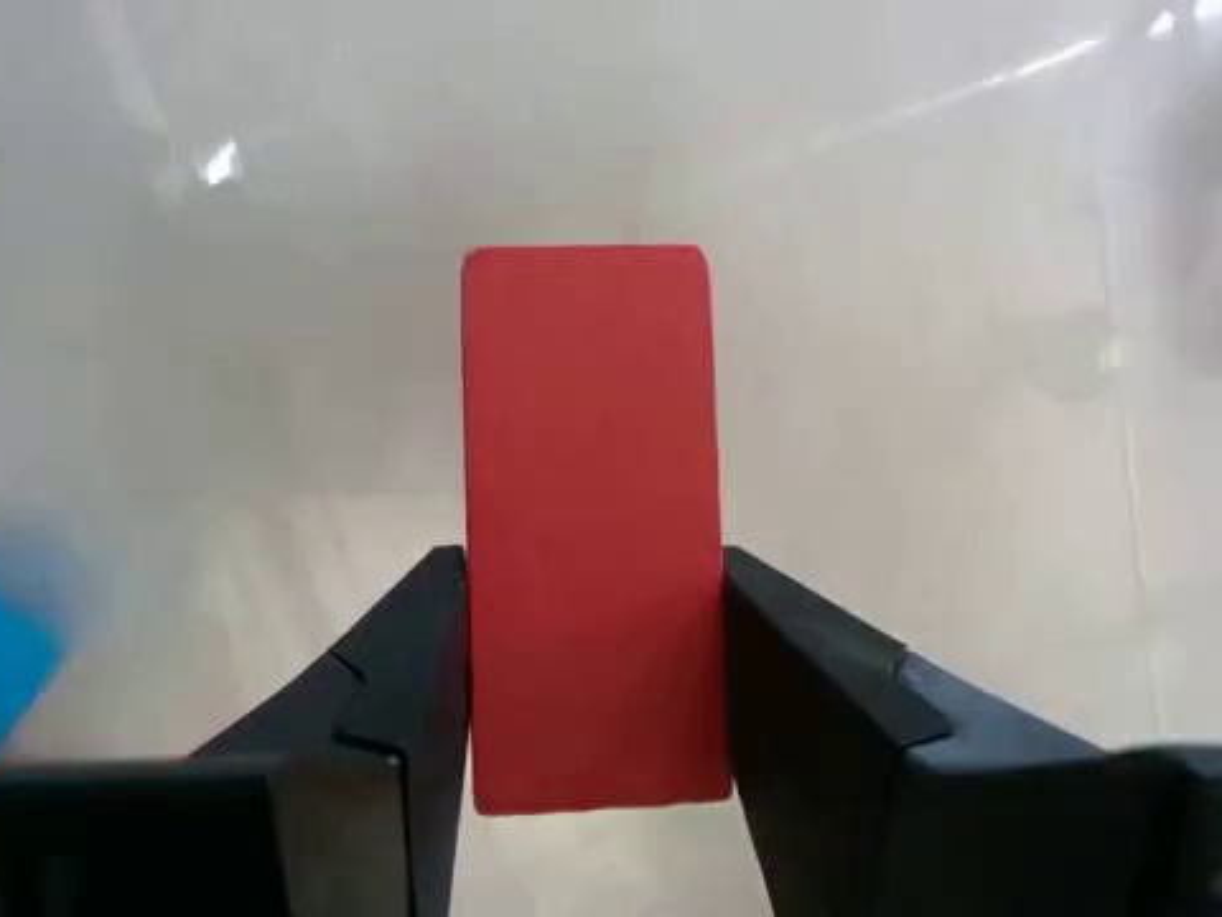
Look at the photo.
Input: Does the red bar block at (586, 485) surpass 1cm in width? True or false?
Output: true
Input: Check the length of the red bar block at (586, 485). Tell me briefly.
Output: That's around 6.2cm.
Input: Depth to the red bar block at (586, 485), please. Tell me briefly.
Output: Looks like 9.2cm.
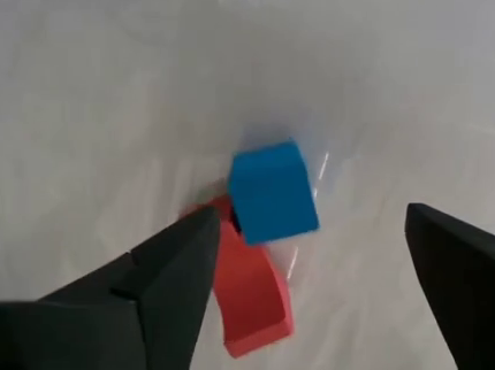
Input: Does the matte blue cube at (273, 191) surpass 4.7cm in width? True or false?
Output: false
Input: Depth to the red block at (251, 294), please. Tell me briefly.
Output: Looks like 15.8cm.
